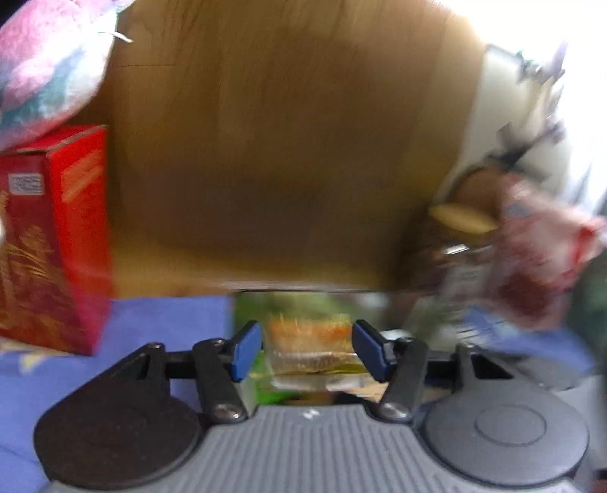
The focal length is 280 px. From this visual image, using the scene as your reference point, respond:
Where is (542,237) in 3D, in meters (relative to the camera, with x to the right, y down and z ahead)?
(0.353, -0.032, 0.333)

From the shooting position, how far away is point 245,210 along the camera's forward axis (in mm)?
329

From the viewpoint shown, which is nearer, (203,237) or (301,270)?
(203,237)

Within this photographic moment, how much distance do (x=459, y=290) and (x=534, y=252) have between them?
0.507 ft

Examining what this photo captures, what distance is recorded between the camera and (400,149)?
0.33 m

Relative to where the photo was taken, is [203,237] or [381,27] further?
[203,237]

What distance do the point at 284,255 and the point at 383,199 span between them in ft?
0.50

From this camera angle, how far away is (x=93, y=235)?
21.3cm

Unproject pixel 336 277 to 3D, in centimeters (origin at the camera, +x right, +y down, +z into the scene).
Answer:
(3.4, 2.8, 41.6)

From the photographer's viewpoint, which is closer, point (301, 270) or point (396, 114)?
point (396, 114)

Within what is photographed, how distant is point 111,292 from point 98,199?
0.362ft

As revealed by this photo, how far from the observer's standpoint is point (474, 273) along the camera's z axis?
33.2cm

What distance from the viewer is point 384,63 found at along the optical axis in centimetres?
25.5

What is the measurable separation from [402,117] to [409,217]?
0.481ft

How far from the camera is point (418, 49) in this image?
247 millimetres

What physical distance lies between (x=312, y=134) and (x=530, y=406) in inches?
12.04

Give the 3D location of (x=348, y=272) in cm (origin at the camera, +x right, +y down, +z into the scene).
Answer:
(5.2, 2.1, 41.7)

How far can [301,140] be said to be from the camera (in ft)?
0.97

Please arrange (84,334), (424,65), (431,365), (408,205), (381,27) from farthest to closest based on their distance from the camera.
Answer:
1. (408,205)
2. (424,65)
3. (381,27)
4. (84,334)
5. (431,365)

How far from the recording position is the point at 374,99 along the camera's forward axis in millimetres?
280

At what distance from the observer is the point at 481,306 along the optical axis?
410mm

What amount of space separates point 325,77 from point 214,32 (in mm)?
128

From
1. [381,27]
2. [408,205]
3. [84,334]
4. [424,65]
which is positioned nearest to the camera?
[84,334]
